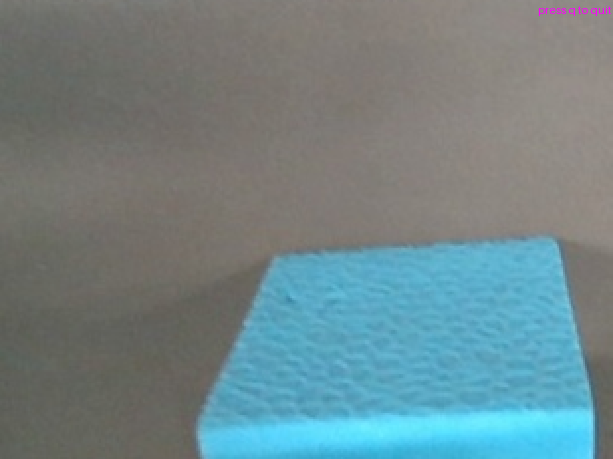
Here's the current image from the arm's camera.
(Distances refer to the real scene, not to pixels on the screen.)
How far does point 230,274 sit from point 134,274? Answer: roughly 0.8 inches
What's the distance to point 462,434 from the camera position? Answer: roughly 4.9 inches
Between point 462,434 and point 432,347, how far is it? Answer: roughly 0.8 inches
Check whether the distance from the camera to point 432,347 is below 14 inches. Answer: yes
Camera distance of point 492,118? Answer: roughly 6.6 inches
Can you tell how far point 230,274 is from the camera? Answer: roughly 7.5 inches
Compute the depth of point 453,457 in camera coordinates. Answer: roughly 4.9 inches
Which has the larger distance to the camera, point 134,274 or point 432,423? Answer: point 134,274
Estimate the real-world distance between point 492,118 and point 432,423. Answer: roughly 2.6 inches
